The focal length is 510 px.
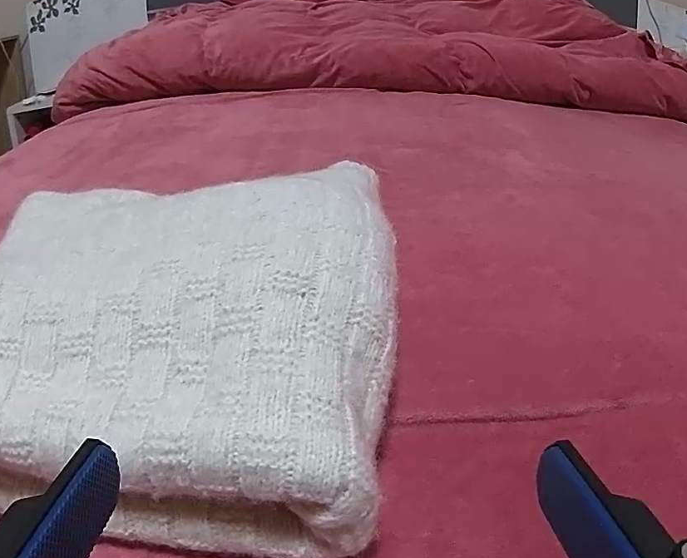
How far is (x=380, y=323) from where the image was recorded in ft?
0.724

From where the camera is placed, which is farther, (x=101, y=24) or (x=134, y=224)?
(x=101, y=24)

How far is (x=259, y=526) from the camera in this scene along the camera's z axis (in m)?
0.170

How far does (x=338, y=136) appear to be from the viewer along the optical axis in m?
0.691

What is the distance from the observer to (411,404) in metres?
0.248

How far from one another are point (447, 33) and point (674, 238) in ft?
2.931

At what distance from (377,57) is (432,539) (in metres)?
1.026

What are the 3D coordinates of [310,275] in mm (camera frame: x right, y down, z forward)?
(-14, -1, 216)

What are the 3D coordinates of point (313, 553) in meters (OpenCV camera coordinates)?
(-0.011, 0.100, 0.169)

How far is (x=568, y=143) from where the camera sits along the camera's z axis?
71.8cm

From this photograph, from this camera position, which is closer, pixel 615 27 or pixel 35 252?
pixel 35 252

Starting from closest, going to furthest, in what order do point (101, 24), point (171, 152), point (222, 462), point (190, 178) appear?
1. point (222, 462)
2. point (190, 178)
3. point (171, 152)
4. point (101, 24)

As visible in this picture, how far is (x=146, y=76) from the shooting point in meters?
1.027

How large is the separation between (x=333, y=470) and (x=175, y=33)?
1.165m

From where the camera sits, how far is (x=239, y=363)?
18.3 cm

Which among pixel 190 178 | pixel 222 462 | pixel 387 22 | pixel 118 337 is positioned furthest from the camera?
pixel 387 22

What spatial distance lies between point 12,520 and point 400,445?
0.600ft

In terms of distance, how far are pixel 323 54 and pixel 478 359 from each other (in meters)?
0.927

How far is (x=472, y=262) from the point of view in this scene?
37.6cm

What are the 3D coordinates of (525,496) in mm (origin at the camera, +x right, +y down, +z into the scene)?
(80, 94, 199)

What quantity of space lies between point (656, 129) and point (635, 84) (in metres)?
0.198

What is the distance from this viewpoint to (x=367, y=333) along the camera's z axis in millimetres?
212
